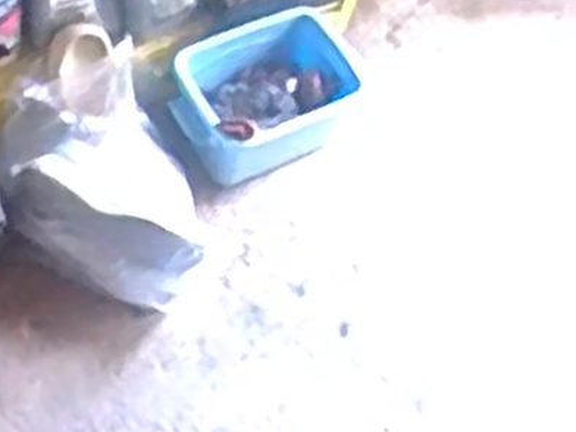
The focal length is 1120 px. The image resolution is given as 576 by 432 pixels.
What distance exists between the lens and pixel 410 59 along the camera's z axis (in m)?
1.946

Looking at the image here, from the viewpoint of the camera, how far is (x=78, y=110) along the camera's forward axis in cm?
153.1

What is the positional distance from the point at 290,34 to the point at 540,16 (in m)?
0.522

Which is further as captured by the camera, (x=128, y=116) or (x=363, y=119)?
(x=363, y=119)

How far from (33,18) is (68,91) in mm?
125

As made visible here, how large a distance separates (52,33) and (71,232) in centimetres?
28.6

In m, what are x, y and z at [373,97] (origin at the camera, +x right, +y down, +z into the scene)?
(0.143, -0.198, 1.872)

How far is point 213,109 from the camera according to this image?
1699mm

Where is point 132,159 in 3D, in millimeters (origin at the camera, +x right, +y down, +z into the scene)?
(-216, -79, 1550)

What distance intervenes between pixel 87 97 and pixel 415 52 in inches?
26.21

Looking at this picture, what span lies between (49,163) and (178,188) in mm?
186

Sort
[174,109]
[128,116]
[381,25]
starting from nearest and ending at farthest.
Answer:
[128,116], [174,109], [381,25]

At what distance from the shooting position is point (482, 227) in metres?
1.833

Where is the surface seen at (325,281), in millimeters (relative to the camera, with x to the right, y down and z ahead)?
(56, 99, 1712)

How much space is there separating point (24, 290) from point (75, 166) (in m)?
0.194

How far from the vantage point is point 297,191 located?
1.758m

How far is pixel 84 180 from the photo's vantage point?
61.00 inches

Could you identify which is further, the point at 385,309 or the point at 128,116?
the point at 385,309

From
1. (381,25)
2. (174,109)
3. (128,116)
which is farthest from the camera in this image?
(381,25)

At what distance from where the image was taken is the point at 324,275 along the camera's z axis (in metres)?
1.714

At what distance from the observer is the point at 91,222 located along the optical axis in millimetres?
1560

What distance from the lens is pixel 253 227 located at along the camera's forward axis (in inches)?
67.59

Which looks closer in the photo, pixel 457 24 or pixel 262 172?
pixel 262 172
